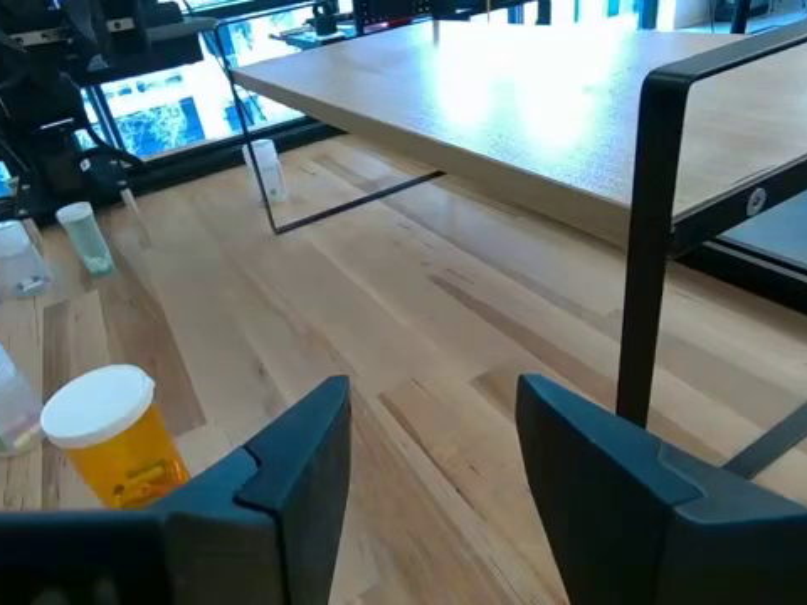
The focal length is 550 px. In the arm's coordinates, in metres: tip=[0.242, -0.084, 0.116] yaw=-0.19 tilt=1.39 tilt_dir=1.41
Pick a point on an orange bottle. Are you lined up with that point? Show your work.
Orange bottle: pixel (111, 432)
Going straight down, the gripper lands: below the image
Gap right in the image ≈ -0.136 m
Gap up in the image ≈ 0.079 m
Image right, in the arm's axes = (cos(yaw), sin(yaw)) = (cos(-0.19), sin(-0.19)) = (0.982, -0.189)
Image up, in the arm's axes = (-sin(yaw), cos(yaw)) = (0.189, 0.982)
Move = gap right × image right + gap up × image up = -0.136 × (0.982, -0.189) + 0.079 × (0.189, 0.982) = (-0.119, 0.103) m
Target = tip + move = (0.242, -0.084) + (-0.119, 0.103) = (0.123, 0.019) m
Length of the move = √((-0.119)² + 0.103²) = 0.157 m
Lined up (within 0.02 m)? 0.157 ≥ 0.02, so no
